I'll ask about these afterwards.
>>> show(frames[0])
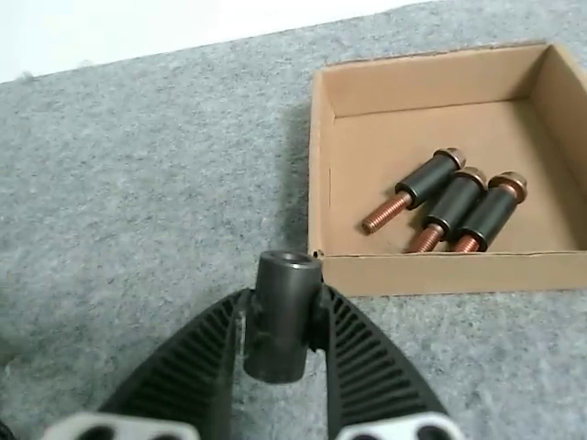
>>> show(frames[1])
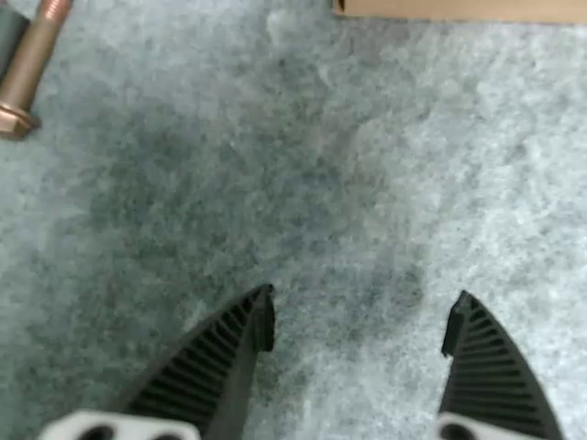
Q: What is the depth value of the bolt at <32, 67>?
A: 15.3 centimeters
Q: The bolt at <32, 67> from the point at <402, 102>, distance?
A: 13.6 centimeters
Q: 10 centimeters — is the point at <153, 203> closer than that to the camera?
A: no
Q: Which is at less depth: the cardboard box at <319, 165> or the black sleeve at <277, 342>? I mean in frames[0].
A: the black sleeve
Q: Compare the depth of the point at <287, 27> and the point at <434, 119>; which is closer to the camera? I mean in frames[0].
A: the point at <434, 119>
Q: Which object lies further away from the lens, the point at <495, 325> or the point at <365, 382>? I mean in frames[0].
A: the point at <495, 325>
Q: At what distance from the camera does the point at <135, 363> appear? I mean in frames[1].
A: 14.0 centimeters
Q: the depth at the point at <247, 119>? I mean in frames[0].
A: 32.4 centimeters
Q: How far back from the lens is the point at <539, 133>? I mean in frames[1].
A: 14.0 centimeters
